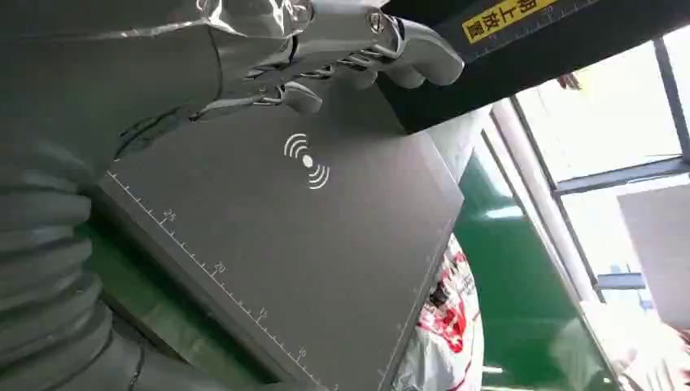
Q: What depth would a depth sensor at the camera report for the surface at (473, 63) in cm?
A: 29.2cm
